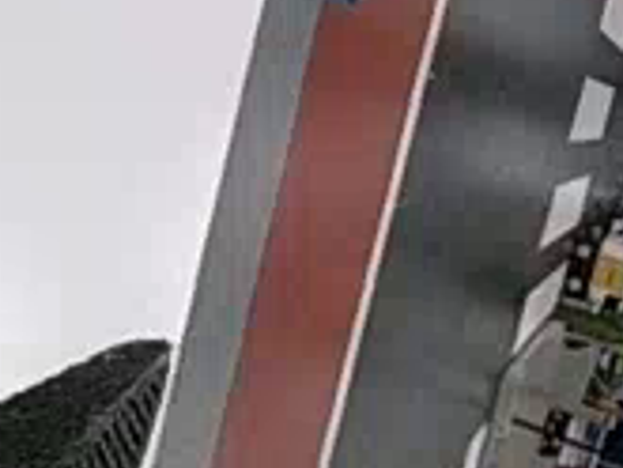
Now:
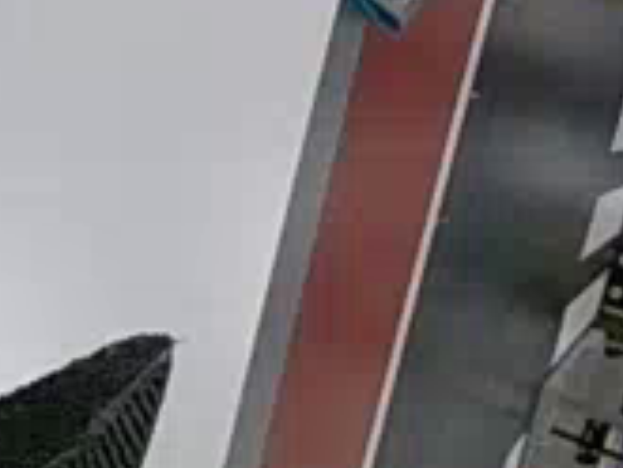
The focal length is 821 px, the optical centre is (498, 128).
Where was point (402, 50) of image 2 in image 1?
[359, 24]
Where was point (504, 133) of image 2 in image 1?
[460, 120]
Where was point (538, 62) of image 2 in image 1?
[492, 50]
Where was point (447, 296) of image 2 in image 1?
[406, 281]
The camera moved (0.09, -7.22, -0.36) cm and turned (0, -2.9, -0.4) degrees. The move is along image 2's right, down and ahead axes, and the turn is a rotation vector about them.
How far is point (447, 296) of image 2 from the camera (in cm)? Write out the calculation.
Match in image 1: (406, 281)
Lens distortion: small
Without the rotation = (406, 281) rotated by (0, 2.9, 0.4) degrees = (447, 280)
Parallax in y = 280 - 296 = -16 px
Pixels from centre = 280 - 128 = 152 px
Depth = (focal length * move down - pixels from centre * move ahead) / parallax = (821 * (-7.22) - 152 * (-0.36)) / (-16) = (-5927.62 - (-54.72)) / (-16) = -5872.9 / (-16) = 367.1 cm
